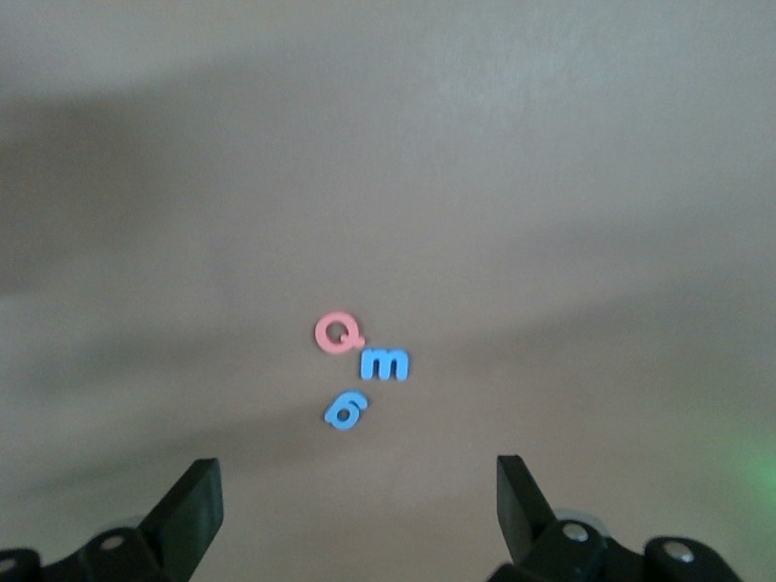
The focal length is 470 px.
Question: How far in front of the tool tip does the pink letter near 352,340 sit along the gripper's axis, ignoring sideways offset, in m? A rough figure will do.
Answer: About 0.20 m.

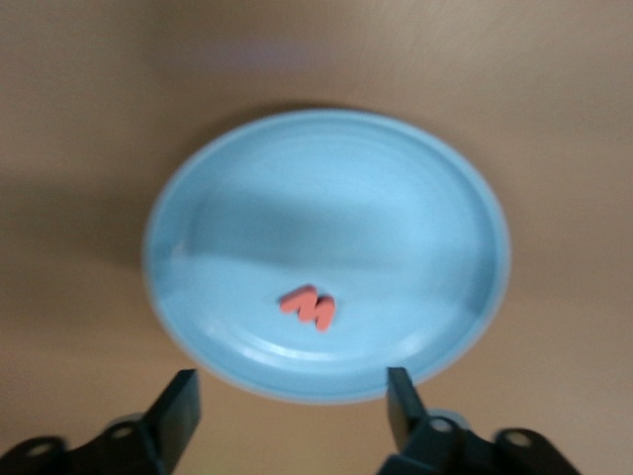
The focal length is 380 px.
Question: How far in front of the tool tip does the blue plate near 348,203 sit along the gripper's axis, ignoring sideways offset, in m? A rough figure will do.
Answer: About 0.06 m.

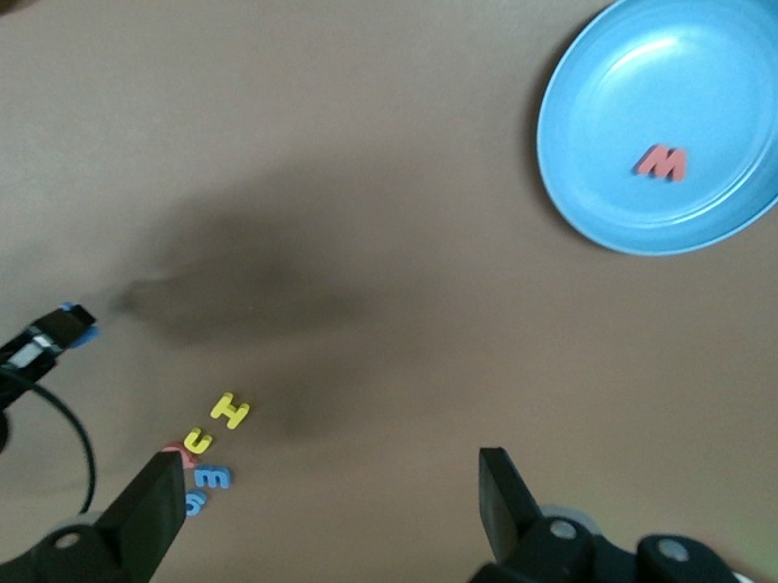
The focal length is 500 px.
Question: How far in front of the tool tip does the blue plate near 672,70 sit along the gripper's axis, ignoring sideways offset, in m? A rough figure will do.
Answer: About 0.22 m.

